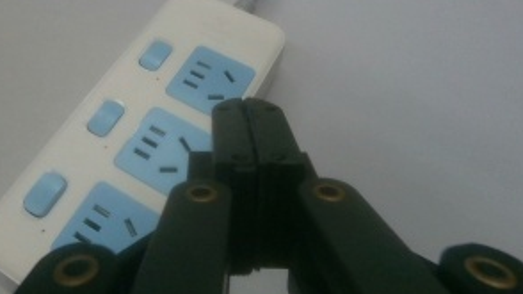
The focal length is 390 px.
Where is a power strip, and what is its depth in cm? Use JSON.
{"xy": [86, 196], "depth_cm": 16.2}
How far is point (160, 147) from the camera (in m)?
0.174
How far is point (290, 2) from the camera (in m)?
0.256
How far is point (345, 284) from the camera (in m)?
0.053
